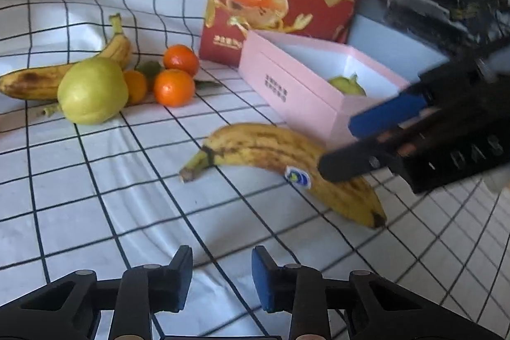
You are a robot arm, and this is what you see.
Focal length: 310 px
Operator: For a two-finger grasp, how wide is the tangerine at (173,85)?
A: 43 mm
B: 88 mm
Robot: A: 43 mm
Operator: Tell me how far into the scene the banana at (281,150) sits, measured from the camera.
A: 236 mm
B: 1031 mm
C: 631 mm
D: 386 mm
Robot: A: 236 mm
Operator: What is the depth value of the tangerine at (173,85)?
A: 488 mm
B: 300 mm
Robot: B: 300 mm
